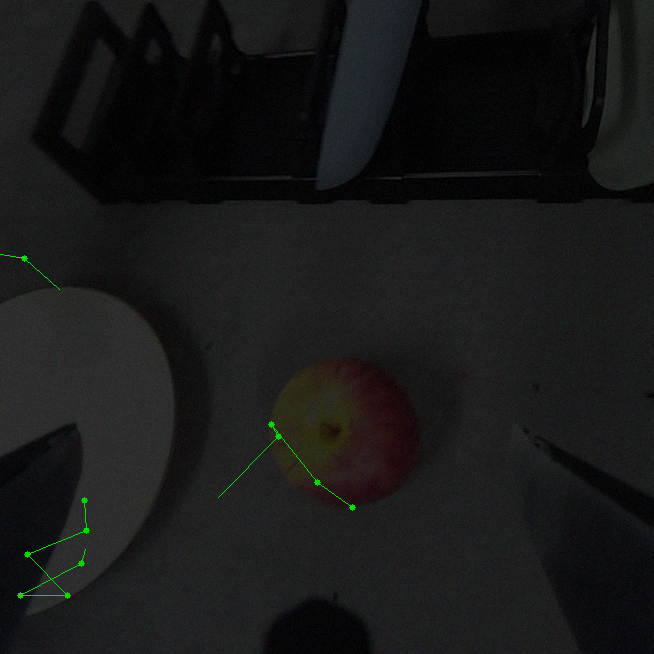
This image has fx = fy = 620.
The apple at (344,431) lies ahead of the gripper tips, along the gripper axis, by 13.6 centimeters.
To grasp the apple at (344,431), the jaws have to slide right.
